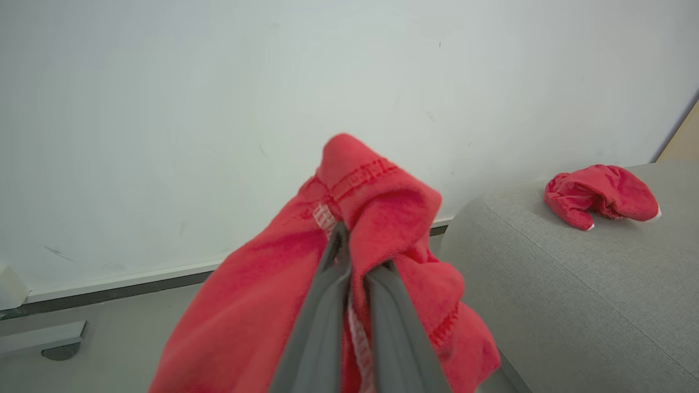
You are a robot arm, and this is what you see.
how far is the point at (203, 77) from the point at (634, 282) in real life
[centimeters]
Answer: about 78.4 centimeters
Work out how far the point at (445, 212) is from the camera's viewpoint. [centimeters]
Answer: about 91.0 centimeters
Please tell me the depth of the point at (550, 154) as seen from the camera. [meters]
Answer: about 0.933 meters
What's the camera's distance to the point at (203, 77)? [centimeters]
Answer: about 47.8 centimeters
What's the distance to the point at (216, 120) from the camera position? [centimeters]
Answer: about 52.6 centimeters
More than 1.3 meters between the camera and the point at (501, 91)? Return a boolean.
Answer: false
